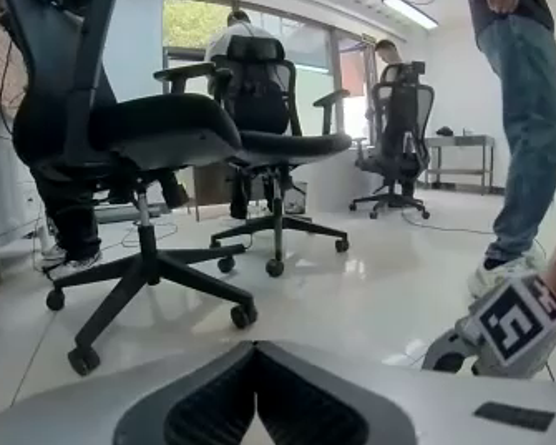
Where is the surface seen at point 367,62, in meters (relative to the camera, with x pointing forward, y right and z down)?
(3.763, 1.591, -2.708)

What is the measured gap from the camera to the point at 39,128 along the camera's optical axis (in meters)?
0.396

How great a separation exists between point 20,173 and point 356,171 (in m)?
2.504

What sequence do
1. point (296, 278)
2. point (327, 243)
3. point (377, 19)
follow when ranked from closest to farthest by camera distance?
point (296, 278) → point (327, 243) → point (377, 19)

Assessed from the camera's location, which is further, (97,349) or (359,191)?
(359,191)

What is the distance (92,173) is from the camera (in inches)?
19.09

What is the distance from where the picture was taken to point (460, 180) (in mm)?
3556

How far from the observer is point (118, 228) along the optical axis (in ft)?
5.729

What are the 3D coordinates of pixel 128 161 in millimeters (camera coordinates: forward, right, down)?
(484, -328, -134)

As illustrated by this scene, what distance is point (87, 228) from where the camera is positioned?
89.1 cm

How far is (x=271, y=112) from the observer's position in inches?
52.43

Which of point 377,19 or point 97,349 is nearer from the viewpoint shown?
point 97,349

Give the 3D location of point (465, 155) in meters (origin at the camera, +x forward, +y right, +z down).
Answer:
(3.336, 2.873, -0.983)

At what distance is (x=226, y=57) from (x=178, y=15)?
195.3 centimetres

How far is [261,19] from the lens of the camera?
278.1 centimetres

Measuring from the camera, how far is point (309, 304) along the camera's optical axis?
2.405 feet

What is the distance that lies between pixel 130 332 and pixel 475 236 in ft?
5.665

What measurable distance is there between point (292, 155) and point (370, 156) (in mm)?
1273

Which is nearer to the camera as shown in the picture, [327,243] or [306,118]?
[327,243]

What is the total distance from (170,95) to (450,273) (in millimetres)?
1081

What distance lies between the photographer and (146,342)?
527 millimetres

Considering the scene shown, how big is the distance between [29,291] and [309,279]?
1.103 metres

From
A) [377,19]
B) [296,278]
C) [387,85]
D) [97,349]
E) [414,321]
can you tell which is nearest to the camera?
[97,349]
